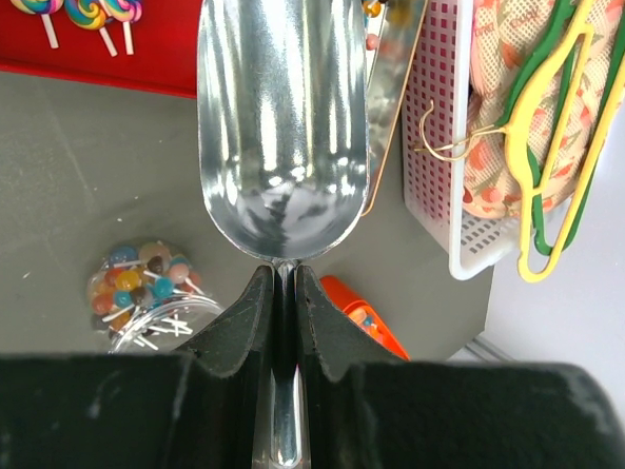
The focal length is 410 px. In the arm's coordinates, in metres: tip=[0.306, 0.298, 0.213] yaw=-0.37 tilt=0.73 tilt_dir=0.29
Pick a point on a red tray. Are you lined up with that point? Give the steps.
Red tray: at (8, 42)
Spot straight below the gripper: (131, 148)
Offset right in the image ≈ -0.058 m
Offset up in the image ≈ 0.071 m
Image right, in the arm's axes = (cos(yaw), sin(yaw)) = (cos(-0.37), sin(-0.37)) = (0.932, -0.362)
Image up, in the arm's axes = (-sin(yaw), cos(yaw)) = (0.362, 0.932)
Move = offset right × image right + offset up × image up = -0.058 × (0.932, -0.362) + 0.071 × (0.362, 0.932) = (-0.028, 0.087) m
New position = tip + move = (0.306, 0.298) + (-0.028, 0.087) = (0.278, 0.385) m
Distance to move = √((-0.028)² + 0.087²) = 0.091 m
Lined up (within 0.02 m)? 0.091 ≥ 0.02, so no
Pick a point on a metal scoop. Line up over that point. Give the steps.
Metal scoop: at (282, 131)
Spot straight below the gripper: (131, 148)
Offset right in the image ≈ -0.001 m
Offset up in the image ≈ 0.052 m
Image right, in the arm's axes = (cos(yaw), sin(yaw)) = (cos(-0.37), sin(-0.37)) = (0.932, -0.362)
Image up, in the arm's axes = (-sin(yaw), cos(yaw)) = (0.362, 0.932)
Move = offset right × image right + offset up × image up = -0.001 × (0.932, -0.362) + 0.052 × (0.362, 0.932) = (0.018, 0.049) m
New position = tip + move = (0.306, 0.298) + (0.018, 0.049) = (0.324, 0.347) m
Distance to move = √(0.018² + 0.049²) = 0.052 m
Already lined up (within 0.02 m)? 0.052 ≥ 0.02, so no
